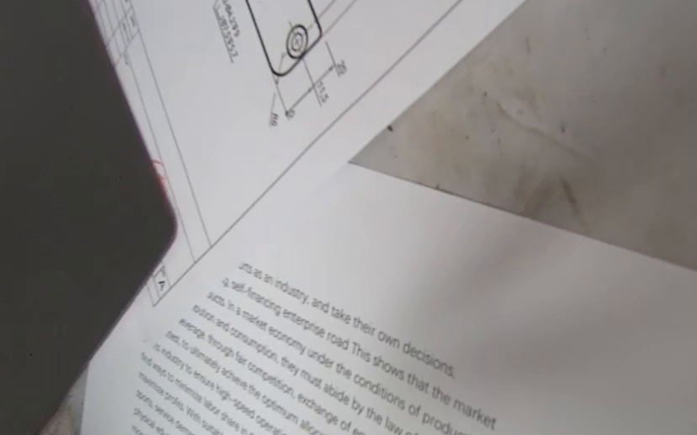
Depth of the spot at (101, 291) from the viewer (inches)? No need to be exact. Approximately 9in
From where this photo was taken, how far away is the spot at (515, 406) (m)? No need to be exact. Approximately 0.11m
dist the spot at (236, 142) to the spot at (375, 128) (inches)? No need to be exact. Approximately 2in
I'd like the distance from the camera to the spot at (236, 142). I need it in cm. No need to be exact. Approximately 18cm
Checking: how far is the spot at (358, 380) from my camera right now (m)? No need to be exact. Approximately 0.14m
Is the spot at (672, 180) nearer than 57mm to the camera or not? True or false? False
